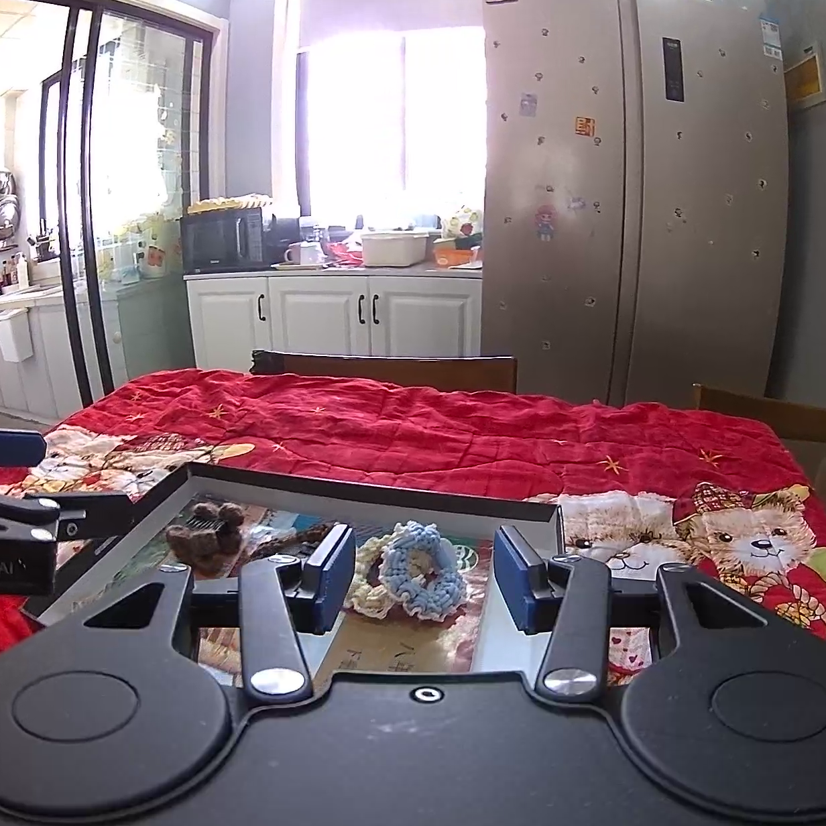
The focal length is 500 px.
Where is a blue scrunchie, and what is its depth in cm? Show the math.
Location: (438, 599)
Edges: (395, 536), (453, 612)
Apparent size = sqrt((453 - 395)**2 + (612 - 536)**2) = 96 px
Actual size ~ 5.9 cm
Depth = focal length * actual size / apparent size = 500 * 5.9 / 96 = 30.7 cm
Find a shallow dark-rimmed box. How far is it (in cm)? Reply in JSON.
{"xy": [84, 574], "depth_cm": 27.9}
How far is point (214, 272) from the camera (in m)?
1.951
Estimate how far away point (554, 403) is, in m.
0.609
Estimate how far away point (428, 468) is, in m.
0.477
